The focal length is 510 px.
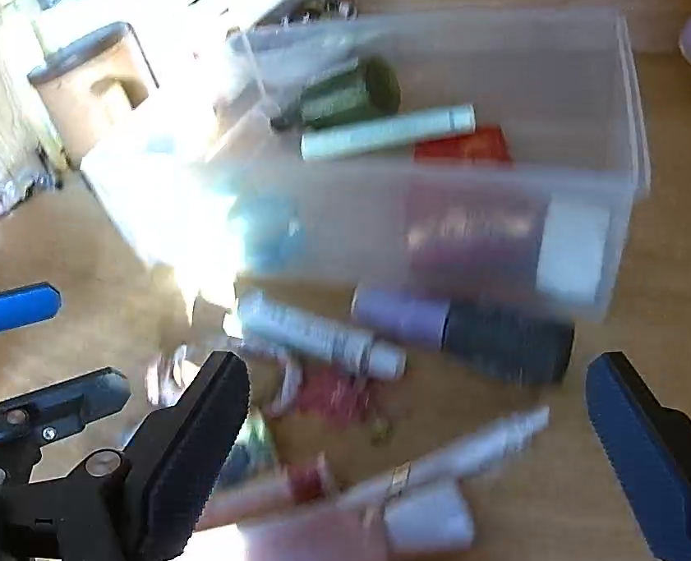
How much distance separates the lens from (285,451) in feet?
0.617

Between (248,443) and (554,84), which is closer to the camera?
(248,443)

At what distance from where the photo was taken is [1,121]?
44.1 cm

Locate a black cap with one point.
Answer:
(466,329)

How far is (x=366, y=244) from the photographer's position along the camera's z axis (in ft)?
0.665

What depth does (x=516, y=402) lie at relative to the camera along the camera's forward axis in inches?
6.92

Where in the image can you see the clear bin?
(630, 95)

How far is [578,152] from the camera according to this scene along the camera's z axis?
0.260 m

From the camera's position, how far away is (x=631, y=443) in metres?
0.082

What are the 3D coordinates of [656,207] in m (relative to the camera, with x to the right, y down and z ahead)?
(0.154, -0.034, 0.218)

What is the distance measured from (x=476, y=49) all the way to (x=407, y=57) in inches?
1.75

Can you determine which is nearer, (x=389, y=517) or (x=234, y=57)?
(x=389, y=517)

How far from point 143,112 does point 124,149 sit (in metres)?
0.025

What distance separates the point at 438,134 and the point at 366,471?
0.655 feet

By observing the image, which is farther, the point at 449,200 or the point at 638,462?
the point at 449,200

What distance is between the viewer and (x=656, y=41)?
314 millimetres

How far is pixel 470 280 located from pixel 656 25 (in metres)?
0.293

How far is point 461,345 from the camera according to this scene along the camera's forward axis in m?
0.178

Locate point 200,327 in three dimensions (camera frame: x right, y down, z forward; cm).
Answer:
(-7.2, 2.4, 24.7)
